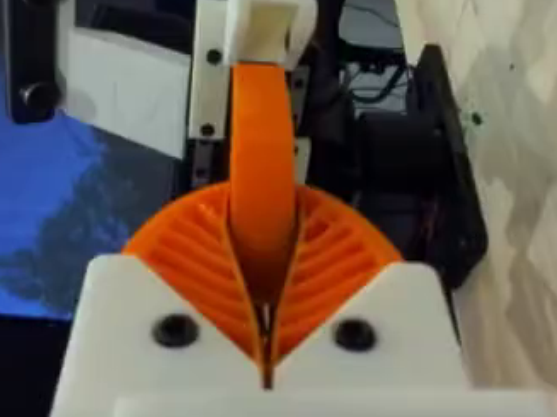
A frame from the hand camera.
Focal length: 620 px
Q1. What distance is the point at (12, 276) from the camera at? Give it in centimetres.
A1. Approximately 230.8cm

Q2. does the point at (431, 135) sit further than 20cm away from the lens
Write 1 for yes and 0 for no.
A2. 1

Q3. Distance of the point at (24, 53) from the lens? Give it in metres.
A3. Approximately 0.360m

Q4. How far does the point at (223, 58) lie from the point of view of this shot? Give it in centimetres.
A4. Approximately 30.5cm

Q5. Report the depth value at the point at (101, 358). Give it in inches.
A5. Approximately 5.3in

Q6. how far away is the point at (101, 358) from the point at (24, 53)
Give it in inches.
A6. Approximately 11.1in

